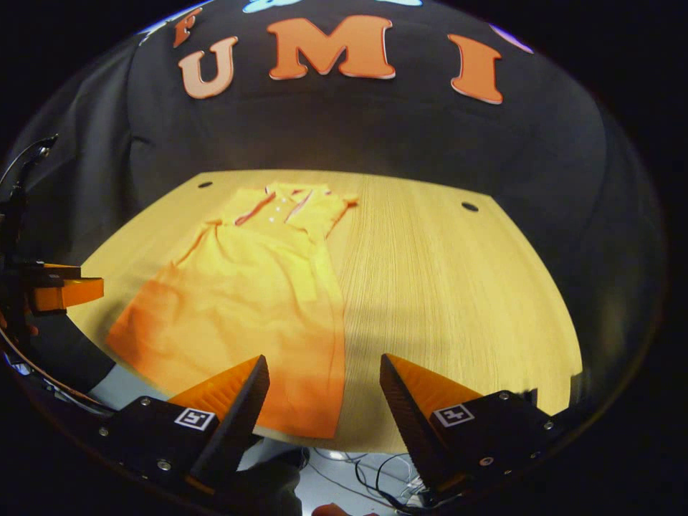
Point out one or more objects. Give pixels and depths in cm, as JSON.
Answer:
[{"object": "shirt", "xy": [252, 287], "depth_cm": 26.1}]

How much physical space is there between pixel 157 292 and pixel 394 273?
1.082 ft

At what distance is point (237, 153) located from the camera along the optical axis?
66.6 centimetres

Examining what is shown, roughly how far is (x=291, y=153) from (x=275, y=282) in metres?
0.57

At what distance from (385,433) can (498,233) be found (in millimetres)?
484

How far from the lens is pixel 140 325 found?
19.0cm

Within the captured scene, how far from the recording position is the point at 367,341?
0.720 ft

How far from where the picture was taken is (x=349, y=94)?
1.558ft

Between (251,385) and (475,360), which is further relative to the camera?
(475,360)

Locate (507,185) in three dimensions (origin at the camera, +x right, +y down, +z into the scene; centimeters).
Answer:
(54.4, -26.8, 58.6)

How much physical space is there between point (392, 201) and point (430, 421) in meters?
0.51

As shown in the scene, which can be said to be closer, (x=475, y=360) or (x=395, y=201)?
(x=475, y=360)

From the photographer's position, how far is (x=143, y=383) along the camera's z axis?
136mm

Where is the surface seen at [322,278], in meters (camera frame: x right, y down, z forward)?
(-0.027, 0.029, 0.285)

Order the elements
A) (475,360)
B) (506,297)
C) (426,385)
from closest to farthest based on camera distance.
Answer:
1. (426,385)
2. (475,360)
3. (506,297)

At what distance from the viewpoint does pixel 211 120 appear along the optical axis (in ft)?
1.82

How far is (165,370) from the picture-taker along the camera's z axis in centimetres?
15.7

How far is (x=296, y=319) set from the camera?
0.23 m
